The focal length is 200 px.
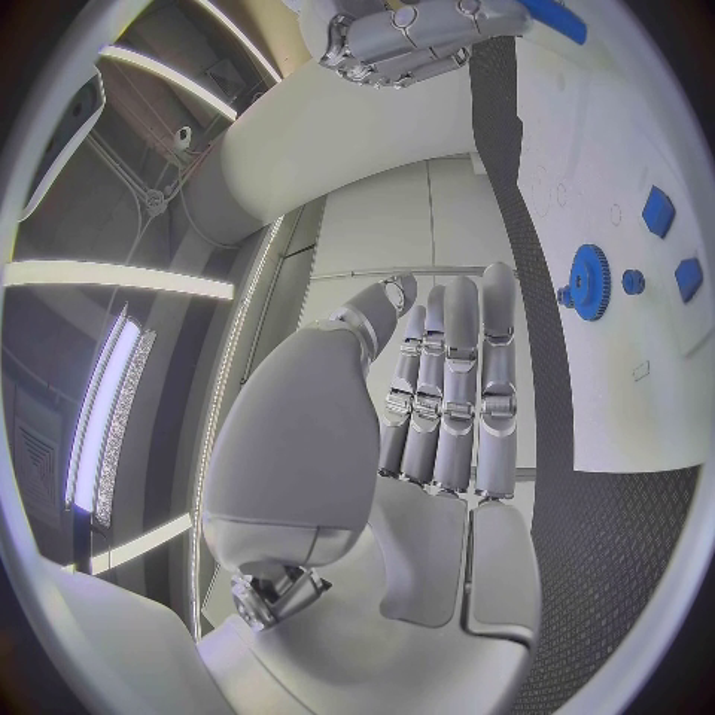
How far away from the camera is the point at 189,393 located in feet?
3.769

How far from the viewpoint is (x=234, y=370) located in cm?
143.1

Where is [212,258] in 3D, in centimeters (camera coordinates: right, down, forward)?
(-136.8, -74.3, 147.9)

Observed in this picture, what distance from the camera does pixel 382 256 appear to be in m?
1.203

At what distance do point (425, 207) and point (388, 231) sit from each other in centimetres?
29.5

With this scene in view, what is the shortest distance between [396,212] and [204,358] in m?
1.603

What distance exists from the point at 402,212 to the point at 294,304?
1.058 metres

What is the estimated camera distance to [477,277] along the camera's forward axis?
3.120ft

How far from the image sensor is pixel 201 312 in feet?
4.307

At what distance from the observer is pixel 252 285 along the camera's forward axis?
5.175 ft

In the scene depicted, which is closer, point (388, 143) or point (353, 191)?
point (388, 143)

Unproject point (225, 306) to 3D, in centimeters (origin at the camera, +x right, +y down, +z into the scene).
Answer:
(-104.8, -33.0, 134.2)

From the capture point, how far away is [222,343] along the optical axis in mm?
1217

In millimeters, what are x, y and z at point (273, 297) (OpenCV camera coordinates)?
(-847, -481, 1813)

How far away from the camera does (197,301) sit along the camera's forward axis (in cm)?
129.5

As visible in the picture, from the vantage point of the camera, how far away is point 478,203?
3.459 feet

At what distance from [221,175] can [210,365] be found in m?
1.151

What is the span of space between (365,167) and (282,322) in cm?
118.2

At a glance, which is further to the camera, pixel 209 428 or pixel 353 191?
pixel 353 191

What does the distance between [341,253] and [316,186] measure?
0.498 metres

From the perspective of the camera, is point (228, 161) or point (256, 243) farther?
point (256, 243)
